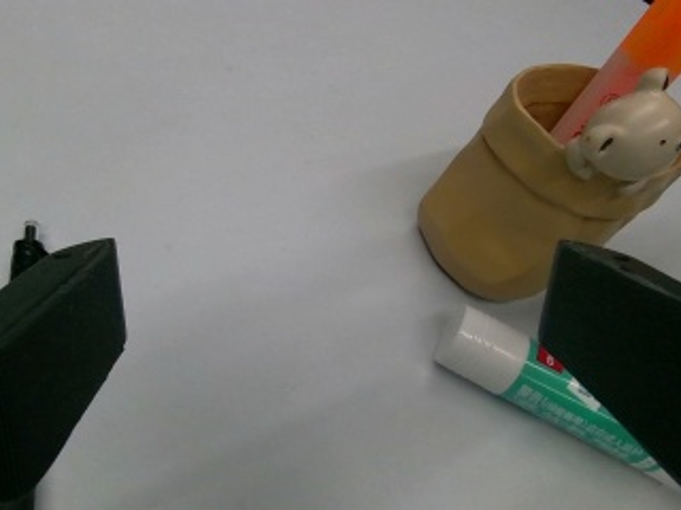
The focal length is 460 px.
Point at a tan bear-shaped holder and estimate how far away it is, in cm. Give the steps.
Location: (507, 202)
Edge pixels: (474, 136), (608, 238)
Size in pixels = sqrt((608 - 474)^2 + (238 - 136)^2) = 168 px
Actual size: about 6.4 cm
Depth = focal length * actual size / size in pixels = 460 * 6.4 / 168 = 17.5 cm
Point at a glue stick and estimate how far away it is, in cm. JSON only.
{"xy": [486, 351], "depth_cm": 16.8}
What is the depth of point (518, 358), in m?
0.166
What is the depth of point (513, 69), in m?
0.346
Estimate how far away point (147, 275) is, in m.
0.186
